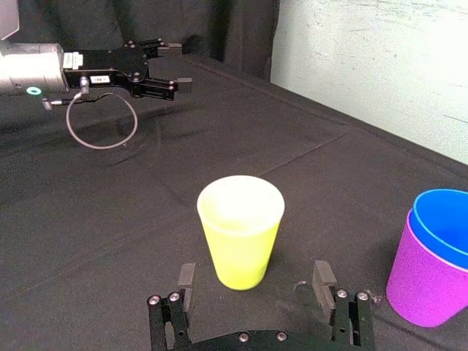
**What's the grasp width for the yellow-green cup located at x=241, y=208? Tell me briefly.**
Just about 0.056 metres.

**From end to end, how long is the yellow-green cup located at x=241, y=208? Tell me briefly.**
Roughly 0.090 metres.

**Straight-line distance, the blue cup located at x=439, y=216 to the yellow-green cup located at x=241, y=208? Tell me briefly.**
Just about 0.151 metres.

